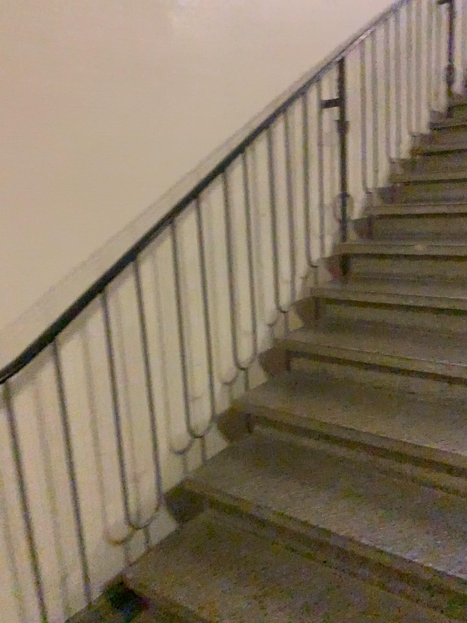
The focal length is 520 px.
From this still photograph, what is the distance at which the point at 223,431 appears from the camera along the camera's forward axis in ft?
7.03

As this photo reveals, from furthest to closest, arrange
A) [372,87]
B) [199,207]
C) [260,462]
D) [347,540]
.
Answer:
[372,87] → [199,207] → [260,462] → [347,540]

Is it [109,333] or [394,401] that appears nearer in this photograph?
[109,333]

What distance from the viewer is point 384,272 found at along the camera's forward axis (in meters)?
2.50

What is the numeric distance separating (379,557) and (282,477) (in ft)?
1.32

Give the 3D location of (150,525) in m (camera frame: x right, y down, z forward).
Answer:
(-0.30, 0.81, 1.89)

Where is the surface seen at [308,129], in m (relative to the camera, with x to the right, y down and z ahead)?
(0.38, -0.86, 2.55)

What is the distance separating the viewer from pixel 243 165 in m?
2.23

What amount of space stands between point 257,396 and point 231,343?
0.97ft

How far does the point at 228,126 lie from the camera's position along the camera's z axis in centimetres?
213

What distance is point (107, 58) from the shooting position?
1.65 metres

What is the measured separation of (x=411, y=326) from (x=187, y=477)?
1.10 m

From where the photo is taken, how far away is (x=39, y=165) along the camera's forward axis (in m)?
1.51

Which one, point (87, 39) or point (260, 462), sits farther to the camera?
point (260, 462)

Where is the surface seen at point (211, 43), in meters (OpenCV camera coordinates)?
(-0.08, -1.00, 2.00)

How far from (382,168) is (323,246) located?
2.62 ft

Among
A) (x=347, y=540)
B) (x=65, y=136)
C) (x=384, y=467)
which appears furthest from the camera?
(x=384, y=467)

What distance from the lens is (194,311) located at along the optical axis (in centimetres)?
207

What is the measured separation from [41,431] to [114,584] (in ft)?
1.94

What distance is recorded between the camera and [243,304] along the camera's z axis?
2.30 meters

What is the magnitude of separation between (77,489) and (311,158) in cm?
184

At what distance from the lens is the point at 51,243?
1.56 m
